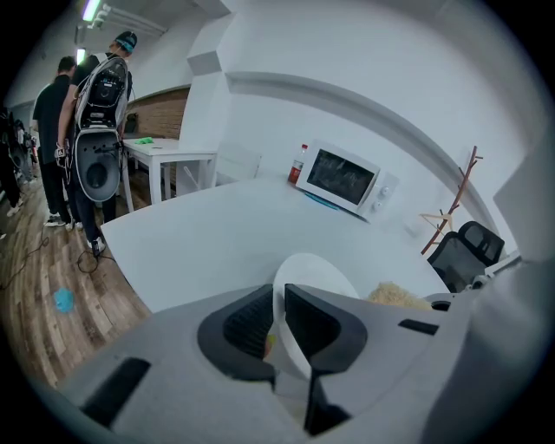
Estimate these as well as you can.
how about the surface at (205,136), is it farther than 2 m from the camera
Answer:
No
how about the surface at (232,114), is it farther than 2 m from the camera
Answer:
No
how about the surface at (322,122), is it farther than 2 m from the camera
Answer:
No
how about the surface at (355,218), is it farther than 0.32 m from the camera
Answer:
Yes
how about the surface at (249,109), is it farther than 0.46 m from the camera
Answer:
Yes
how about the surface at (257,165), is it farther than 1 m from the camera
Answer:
No
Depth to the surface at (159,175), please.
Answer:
The surface at (159,175) sits 0.589 m from the camera.
